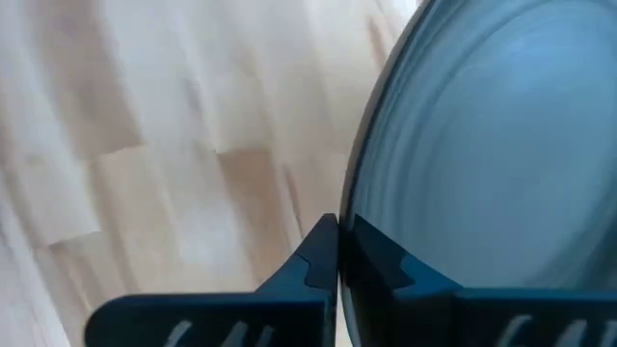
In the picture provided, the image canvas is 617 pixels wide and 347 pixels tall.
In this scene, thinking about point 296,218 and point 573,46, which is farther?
point 296,218

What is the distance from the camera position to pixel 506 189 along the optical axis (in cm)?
14.6

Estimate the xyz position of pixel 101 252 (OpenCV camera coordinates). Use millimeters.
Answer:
(-147, 54, 215)

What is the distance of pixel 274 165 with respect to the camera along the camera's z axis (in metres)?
0.236

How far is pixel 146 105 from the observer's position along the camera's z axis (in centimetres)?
21.1

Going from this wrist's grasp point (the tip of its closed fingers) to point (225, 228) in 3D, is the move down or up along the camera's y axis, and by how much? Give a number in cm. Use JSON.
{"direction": "down", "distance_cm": 2.2}

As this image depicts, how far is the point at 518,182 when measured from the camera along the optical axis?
0.147m

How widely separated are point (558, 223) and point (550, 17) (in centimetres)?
9.8

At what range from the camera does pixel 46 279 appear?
0.209 metres

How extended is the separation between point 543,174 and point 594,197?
38mm

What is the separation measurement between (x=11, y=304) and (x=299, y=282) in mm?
253

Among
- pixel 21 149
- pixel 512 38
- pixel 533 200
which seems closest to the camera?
pixel 512 38

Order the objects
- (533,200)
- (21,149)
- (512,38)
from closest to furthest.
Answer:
(512,38)
(533,200)
(21,149)

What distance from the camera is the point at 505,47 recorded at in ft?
0.430

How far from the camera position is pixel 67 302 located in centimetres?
21.4

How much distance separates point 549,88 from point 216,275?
9.23 inches

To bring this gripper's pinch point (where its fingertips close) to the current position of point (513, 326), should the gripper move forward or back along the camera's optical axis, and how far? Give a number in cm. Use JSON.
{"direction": "back", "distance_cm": 7.4}

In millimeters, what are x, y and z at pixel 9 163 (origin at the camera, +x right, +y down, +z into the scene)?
(-193, -7, 197)

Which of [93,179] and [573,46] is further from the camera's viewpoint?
[93,179]

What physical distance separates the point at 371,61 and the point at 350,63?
0.018 metres

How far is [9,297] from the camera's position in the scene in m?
0.205

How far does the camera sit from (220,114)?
22.3 cm

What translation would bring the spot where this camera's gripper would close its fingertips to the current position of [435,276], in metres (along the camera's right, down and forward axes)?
(0.015, 0.003, -0.044)

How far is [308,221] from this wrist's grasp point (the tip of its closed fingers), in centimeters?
14.0

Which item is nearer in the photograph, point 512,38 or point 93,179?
point 512,38

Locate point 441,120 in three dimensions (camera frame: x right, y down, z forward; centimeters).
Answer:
(5.3, -2.3, 13.0)

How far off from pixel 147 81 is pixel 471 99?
19.7 centimetres
